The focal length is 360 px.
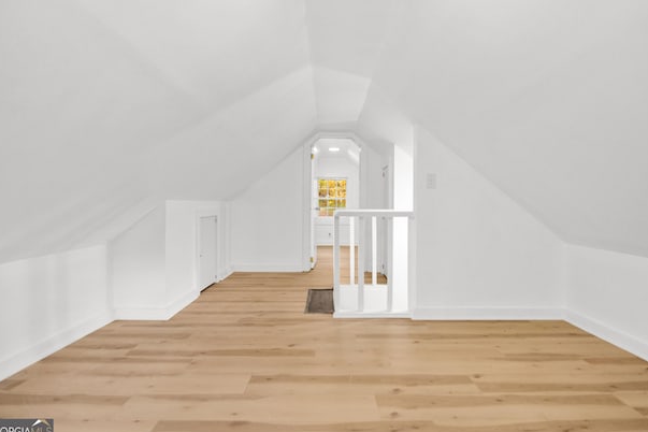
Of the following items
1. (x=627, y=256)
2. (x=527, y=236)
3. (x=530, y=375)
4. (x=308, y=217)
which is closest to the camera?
(x=530, y=375)

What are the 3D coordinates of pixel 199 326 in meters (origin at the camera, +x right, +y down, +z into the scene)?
(-1.03, 0.91, 2.99)

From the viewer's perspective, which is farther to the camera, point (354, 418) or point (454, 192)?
point (454, 192)

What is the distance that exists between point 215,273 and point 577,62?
166 inches

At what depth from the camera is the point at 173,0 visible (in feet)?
4.25

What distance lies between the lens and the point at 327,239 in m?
9.38

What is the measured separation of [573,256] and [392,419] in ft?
7.63

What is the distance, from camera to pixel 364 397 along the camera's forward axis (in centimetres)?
186

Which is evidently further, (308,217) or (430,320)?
(308,217)

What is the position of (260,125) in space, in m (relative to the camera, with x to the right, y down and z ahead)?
(-0.59, -0.84, 3.33)

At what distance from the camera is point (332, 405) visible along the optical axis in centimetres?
179

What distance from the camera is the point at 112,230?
283 centimetres

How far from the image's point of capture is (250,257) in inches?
215

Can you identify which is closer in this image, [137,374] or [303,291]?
[137,374]

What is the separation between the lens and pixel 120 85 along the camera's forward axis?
4.71ft

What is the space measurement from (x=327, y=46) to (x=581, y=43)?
1.67m

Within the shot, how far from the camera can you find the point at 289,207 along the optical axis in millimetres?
5476

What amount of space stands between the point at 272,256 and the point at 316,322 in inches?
98.6

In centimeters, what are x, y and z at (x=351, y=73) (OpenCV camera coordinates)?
(25, -125, 313)

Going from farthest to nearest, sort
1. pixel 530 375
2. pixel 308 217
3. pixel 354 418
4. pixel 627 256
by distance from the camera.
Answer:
pixel 308 217, pixel 627 256, pixel 530 375, pixel 354 418

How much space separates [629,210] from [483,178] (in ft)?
3.95

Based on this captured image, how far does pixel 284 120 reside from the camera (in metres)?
3.76

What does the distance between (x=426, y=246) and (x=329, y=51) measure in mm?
1786
